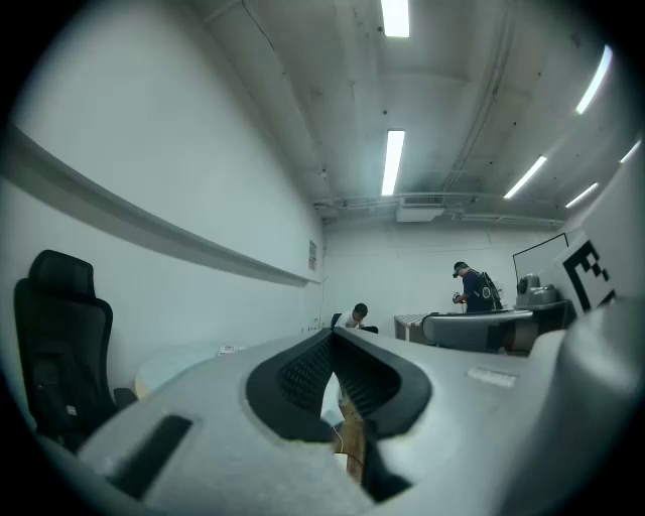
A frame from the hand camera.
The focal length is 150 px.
Q: Is it pixel 331,316 or pixel 349,221 that's closer to the camera?
A: pixel 331,316
Q: What's the camera depth reading for pixel 452,257? [metres]
A: about 2.98 m
Q: Is pixel 289,304 farther from the camera than pixel 419,225? Return a boolean.
A: false
Q: Report the point-to-point distance between pixel 331,316 and pixel 312,202. [metres]
A: about 2.51 m
Q: Please compute the straight-line distance between pixel 419,225 and pixel 452,257. [metres]
A: about 1.10 m
